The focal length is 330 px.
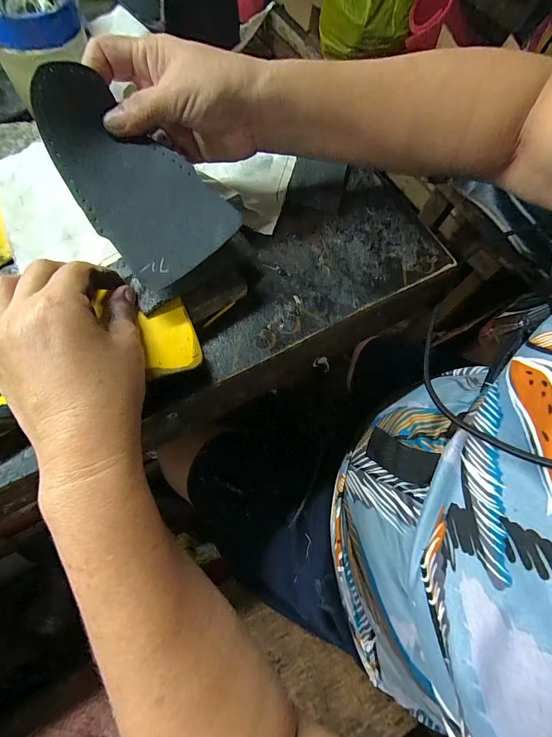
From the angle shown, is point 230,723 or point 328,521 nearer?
point 230,723

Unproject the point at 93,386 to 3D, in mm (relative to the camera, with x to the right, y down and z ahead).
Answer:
(-92, 9, 165)

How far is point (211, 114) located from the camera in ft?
0.738

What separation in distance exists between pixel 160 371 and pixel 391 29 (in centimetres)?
99.1

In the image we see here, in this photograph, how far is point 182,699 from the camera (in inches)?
5.96

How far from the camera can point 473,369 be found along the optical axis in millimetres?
379

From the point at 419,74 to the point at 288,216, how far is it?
0.137 metres

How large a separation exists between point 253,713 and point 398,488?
0.591 ft

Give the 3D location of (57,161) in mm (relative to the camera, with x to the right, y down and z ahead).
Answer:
(-139, -132, 208)

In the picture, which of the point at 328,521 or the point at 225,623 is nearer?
the point at 225,623

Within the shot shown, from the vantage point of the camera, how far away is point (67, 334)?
0.535ft

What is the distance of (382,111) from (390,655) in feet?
1.428

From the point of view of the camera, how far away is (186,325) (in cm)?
23.3

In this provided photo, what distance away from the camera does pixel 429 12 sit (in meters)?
0.698

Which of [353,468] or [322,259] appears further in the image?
[353,468]

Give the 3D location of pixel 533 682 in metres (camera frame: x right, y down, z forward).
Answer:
(0.098, 0.120, 0.125)

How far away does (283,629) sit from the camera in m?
0.403

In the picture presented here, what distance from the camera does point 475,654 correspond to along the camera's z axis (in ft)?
0.479

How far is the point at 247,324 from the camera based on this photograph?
0.261 m

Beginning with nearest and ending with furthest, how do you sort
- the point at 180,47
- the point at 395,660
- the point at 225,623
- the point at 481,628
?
the point at 481,628, the point at 225,623, the point at 180,47, the point at 395,660

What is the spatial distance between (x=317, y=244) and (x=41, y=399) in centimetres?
24.3

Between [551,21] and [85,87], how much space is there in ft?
5.982

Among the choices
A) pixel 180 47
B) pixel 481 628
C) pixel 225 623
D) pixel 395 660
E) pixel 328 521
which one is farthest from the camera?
pixel 328 521
